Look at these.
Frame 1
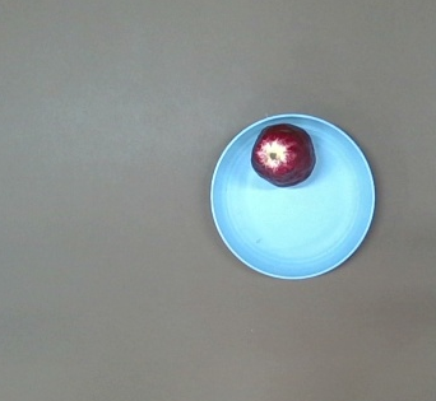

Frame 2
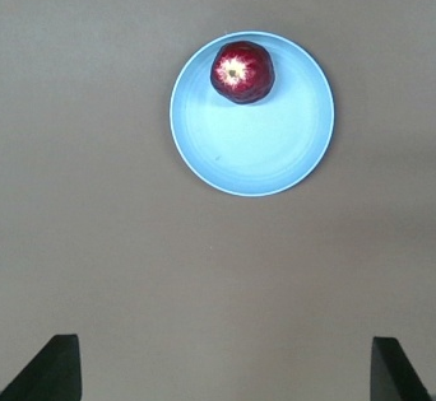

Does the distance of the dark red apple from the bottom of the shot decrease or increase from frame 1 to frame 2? increase
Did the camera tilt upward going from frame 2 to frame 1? yes
